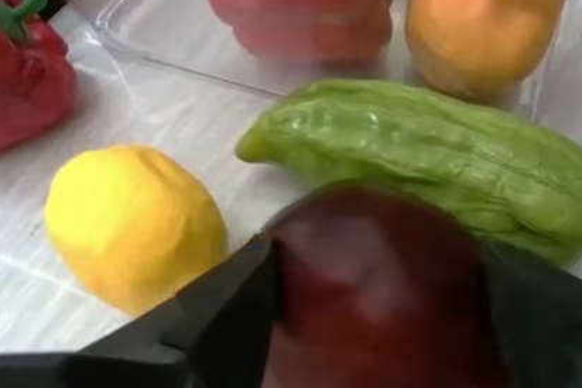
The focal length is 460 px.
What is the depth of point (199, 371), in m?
0.060
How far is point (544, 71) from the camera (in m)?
0.184
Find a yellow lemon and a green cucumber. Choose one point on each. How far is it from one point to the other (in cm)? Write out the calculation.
Yellow lemon: at (136, 223), depth ≈ 12.5 cm
Green cucumber: at (437, 162), depth ≈ 12.5 cm
Gap across the image ≈ 8.4 cm
Depth gap = 12.5 − 12.5 = 0.0 cm
Distance = √(gap across the image² + depth gap²) = √(8.4² + 0.0²) = 8.4 cm
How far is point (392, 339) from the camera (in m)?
0.089
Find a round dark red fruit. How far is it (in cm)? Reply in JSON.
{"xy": [379, 295], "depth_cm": 9.0}
